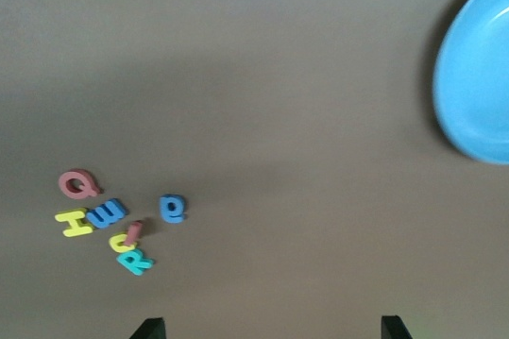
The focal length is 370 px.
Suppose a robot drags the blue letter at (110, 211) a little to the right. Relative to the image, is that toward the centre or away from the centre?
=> toward the centre
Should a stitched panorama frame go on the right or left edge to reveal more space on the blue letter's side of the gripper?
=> left
